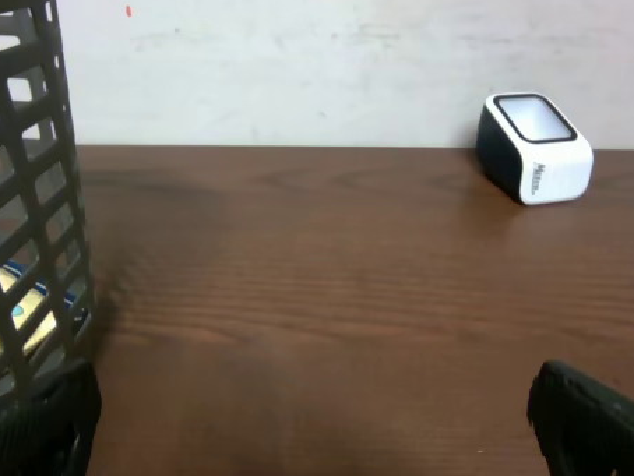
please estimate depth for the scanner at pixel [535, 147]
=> Somewhere near 0.455 meters.
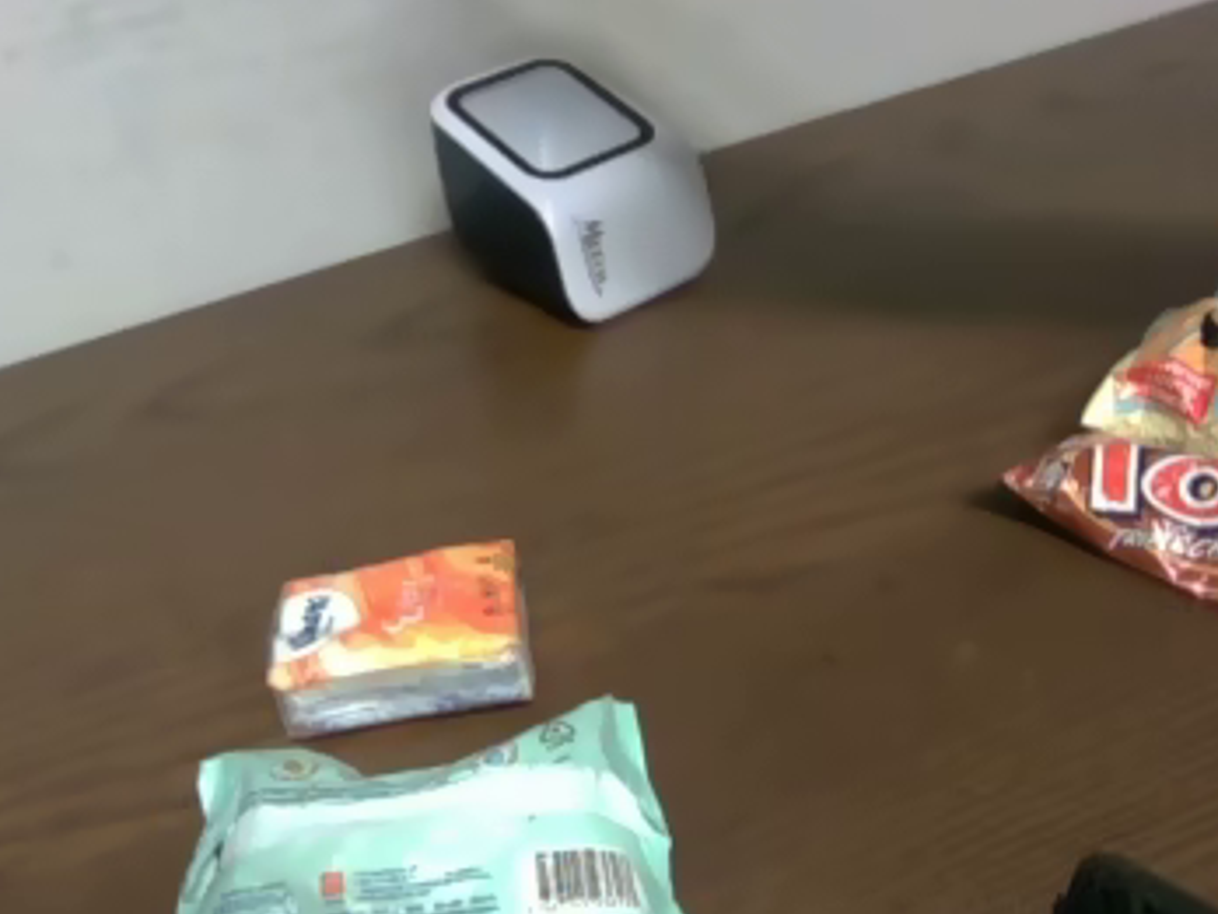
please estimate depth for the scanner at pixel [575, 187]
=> Somewhere near 0.490 meters.
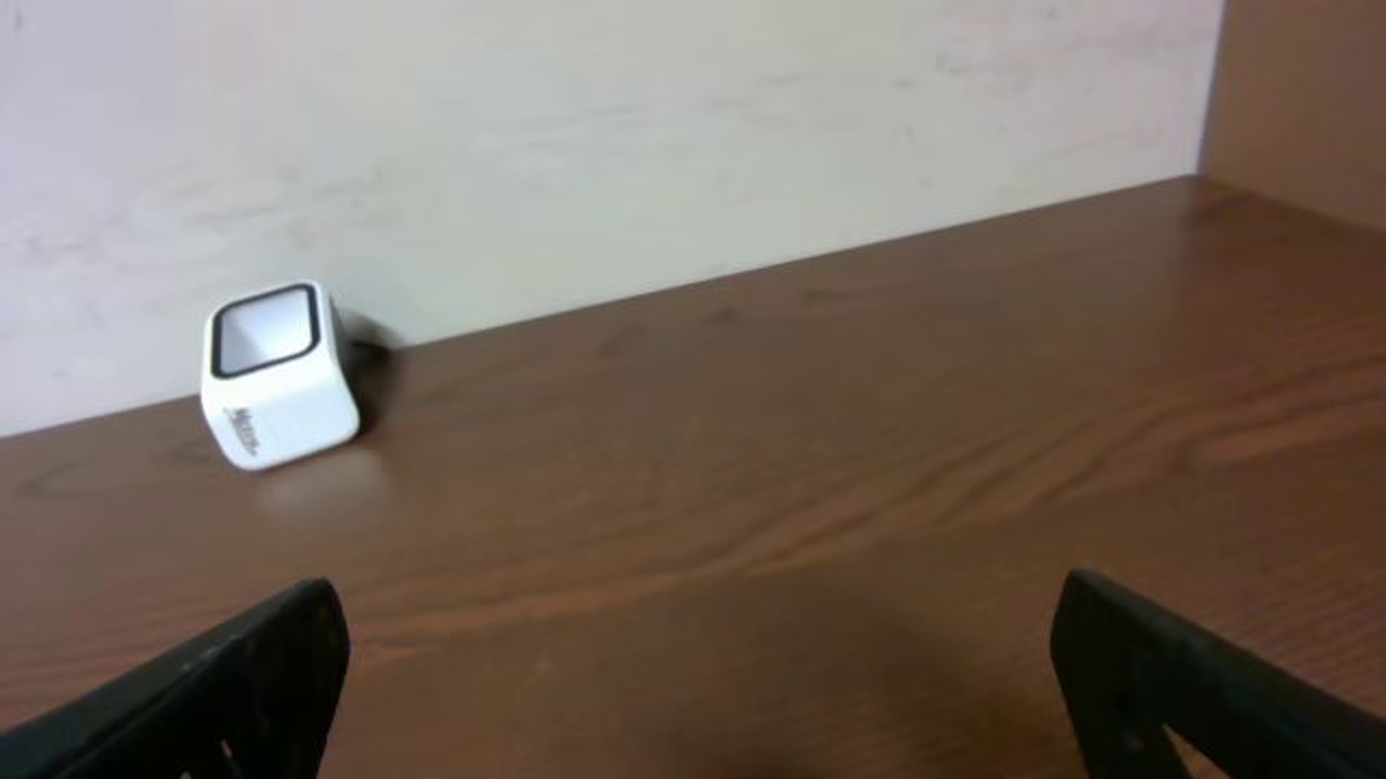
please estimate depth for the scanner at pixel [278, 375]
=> Somewhere near 0.443 meters.
